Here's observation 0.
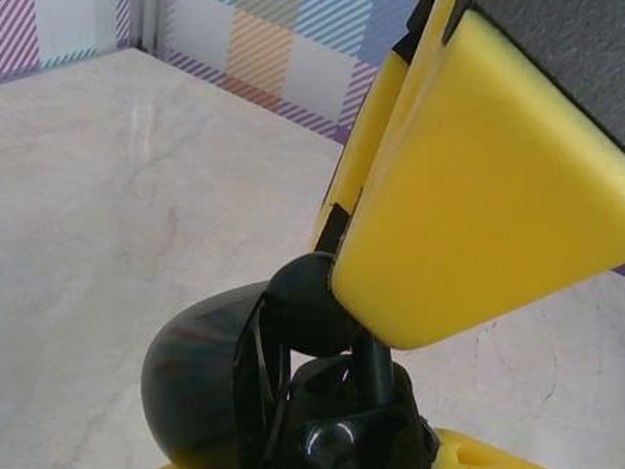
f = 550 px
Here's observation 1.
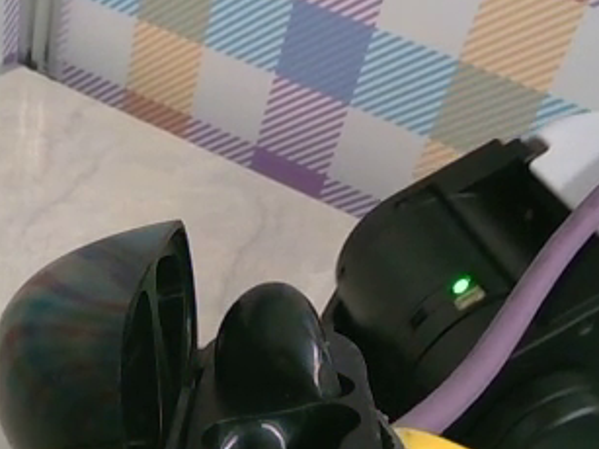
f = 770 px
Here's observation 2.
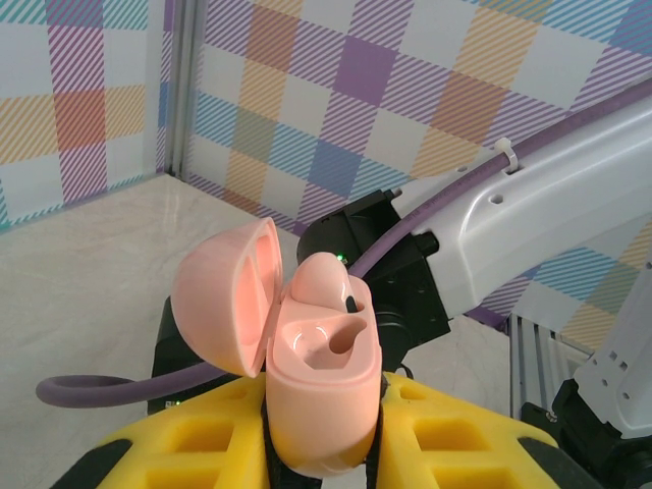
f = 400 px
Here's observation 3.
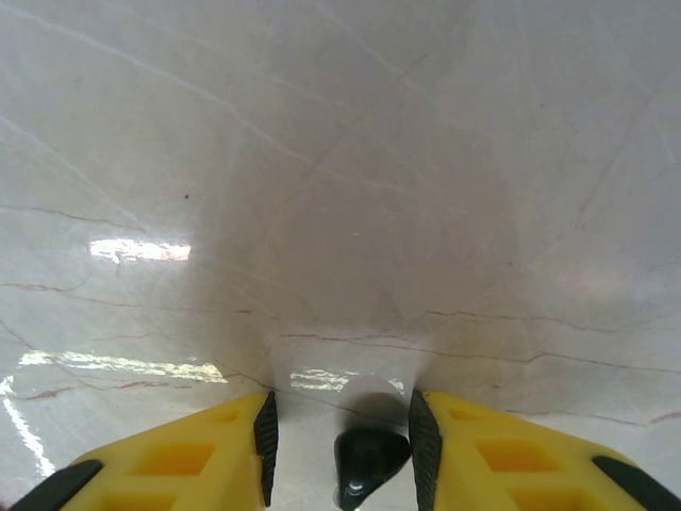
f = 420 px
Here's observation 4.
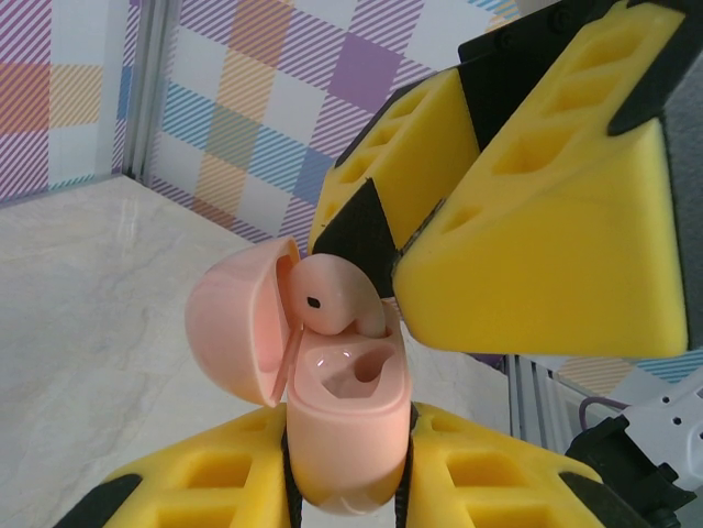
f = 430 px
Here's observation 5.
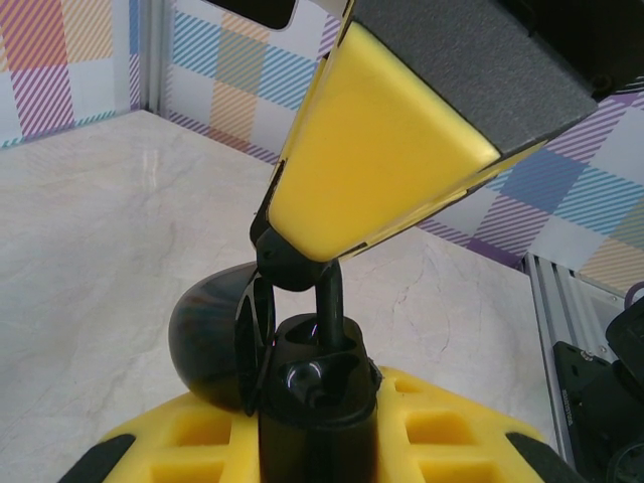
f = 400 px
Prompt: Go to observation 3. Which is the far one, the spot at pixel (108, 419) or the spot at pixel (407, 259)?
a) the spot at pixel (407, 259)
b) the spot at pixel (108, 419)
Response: b

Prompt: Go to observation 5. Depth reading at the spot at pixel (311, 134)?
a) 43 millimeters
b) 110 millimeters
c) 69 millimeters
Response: c

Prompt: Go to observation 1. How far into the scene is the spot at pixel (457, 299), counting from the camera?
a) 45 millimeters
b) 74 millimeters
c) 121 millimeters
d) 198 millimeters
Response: d

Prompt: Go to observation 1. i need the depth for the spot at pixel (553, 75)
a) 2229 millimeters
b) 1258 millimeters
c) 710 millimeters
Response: c

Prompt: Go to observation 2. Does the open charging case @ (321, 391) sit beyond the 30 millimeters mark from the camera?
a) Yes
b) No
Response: a

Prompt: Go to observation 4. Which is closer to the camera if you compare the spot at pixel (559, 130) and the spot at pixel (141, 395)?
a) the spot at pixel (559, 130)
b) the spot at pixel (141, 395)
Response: a

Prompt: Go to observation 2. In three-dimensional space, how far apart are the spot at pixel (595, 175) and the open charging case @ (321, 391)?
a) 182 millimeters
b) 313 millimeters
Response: a

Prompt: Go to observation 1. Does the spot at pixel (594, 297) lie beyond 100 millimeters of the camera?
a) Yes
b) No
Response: a

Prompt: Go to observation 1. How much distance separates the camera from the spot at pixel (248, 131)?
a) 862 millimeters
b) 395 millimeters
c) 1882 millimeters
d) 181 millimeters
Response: a

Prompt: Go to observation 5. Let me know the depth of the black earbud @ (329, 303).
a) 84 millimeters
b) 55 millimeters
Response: a

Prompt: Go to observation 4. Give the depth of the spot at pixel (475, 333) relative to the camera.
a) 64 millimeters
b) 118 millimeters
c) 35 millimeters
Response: a

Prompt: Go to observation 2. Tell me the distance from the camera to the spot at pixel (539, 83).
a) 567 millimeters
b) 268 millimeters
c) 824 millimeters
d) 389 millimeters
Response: a

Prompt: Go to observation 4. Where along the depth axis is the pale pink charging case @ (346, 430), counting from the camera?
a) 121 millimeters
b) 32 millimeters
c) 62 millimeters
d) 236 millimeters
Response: c

